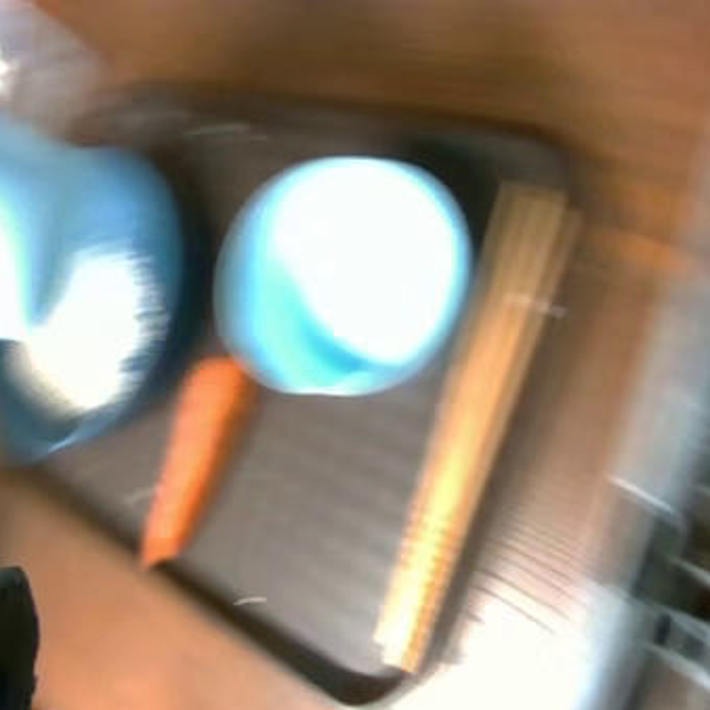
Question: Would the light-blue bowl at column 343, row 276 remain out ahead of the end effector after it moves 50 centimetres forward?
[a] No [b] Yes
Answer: a

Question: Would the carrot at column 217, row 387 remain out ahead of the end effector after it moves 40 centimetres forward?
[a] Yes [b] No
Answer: b

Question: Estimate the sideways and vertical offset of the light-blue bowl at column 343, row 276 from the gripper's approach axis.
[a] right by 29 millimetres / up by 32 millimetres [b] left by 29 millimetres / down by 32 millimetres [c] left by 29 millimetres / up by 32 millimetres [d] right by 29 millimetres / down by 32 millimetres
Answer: b

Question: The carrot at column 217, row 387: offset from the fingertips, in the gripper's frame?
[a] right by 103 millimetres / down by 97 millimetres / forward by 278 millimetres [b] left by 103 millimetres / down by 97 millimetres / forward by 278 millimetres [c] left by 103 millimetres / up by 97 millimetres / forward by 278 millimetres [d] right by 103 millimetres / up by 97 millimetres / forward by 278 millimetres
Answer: b

